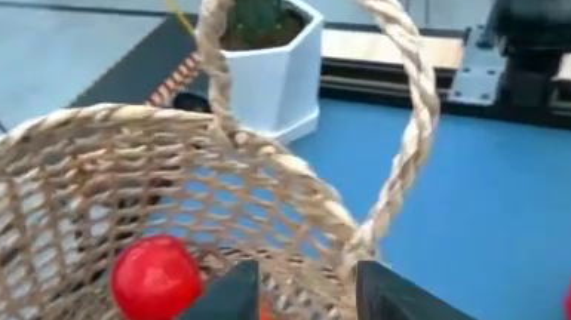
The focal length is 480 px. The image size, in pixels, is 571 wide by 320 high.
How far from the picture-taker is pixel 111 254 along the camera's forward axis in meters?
0.436

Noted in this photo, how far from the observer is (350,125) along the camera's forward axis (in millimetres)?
618

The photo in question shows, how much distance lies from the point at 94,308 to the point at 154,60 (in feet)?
7.566

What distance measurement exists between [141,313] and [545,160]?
441mm

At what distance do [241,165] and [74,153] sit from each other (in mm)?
111

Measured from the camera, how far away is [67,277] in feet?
1.386

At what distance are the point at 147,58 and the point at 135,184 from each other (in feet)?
7.837

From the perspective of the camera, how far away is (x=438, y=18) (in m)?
2.584

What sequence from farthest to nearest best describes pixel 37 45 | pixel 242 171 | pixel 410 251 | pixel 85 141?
1. pixel 37 45
2. pixel 410 251
3. pixel 242 171
4. pixel 85 141

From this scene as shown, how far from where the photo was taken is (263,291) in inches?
16.67

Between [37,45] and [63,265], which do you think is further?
[37,45]

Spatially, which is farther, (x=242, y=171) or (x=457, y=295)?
(x=457, y=295)

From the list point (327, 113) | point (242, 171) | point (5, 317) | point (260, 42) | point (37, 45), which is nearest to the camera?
point (242, 171)

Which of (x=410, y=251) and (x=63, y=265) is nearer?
(x=63, y=265)

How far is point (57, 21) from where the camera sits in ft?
10.427

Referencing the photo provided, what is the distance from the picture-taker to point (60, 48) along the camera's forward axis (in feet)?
9.453

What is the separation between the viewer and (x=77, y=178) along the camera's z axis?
332 millimetres

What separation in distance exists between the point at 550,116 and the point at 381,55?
245 mm

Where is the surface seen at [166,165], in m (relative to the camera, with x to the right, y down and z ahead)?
(-0.090, 0.004, 0.360)

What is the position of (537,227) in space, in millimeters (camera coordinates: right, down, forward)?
(241, 65, 463)

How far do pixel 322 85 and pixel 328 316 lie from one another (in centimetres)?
36.8

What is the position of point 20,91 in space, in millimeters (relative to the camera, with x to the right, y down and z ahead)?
(-1441, -374, 2569)

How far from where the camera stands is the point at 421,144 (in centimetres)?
19.6
